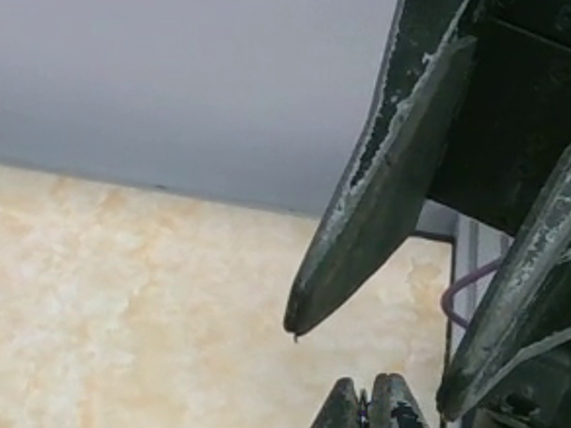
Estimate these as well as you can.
Prompt: Is the spot at (194,4) less than 2 meters away from where the picture was taken?
(A) Yes (B) No
Response: (A) Yes

Prompt: Give the depth of the spot at (118,225) relative to the camera.
(A) 1.199 meters (B) 0.770 meters
Response: (B) 0.770 meters

Prompt: At what distance from the camera does the spot at (65,147) appear?
(A) 0.532 meters (B) 0.883 meters
Response: (B) 0.883 meters

Prompt: Less than 0.066 meters between the lens and the spot at (362,196)?
(A) No (B) Yes
Response: (A) No

Prompt: Let me know the depth of the spot at (528,372).
(A) 0.484 meters (B) 0.249 meters
Response: (A) 0.484 meters

Prompt: depth from camera for the spot at (487,40)
(A) 0.304 meters (B) 0.195 meters
Response: (B) 0.195 meters

